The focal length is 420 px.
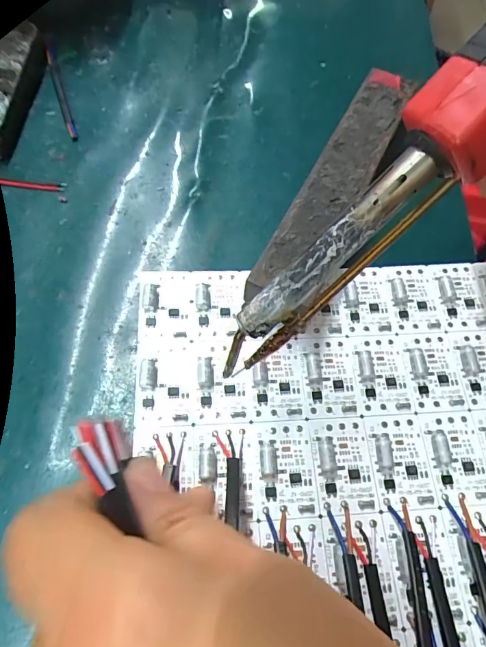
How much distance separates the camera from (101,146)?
0.26 m

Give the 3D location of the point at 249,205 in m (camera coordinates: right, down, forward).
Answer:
(0.004, -0.068, 0.245)

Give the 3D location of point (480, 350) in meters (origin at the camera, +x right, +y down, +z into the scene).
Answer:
(0.118, 0.013, 0.210)

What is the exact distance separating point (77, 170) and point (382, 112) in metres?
0.18

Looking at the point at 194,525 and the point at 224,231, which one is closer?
the point at 194,525

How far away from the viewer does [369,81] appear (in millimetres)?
267

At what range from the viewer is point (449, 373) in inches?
8.04

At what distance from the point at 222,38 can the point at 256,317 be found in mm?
260

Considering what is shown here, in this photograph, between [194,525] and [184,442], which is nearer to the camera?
[194,525]

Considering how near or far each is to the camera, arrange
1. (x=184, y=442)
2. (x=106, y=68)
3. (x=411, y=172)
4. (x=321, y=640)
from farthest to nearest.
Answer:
(x=106, y=68), (x=184, y=442), (x=411, y=172), (x=321, y=640)

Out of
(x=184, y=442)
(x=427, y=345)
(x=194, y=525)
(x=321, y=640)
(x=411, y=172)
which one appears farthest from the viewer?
(x=427, y=345)

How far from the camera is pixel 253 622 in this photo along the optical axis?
0.08m

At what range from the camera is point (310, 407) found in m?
0.19

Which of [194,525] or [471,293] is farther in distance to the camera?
[471,293]

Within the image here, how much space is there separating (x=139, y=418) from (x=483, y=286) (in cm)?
18.8

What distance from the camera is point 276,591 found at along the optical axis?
0.09 metres

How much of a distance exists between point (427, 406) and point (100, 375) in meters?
0.15

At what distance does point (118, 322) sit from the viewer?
20.7 centimetres

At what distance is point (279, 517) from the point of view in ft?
0.57

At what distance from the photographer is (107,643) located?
7.0 centimetres

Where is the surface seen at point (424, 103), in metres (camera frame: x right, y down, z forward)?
(0.055, -0.067, 0.128)

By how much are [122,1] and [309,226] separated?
0.849ft

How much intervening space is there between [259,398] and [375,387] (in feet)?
0.18
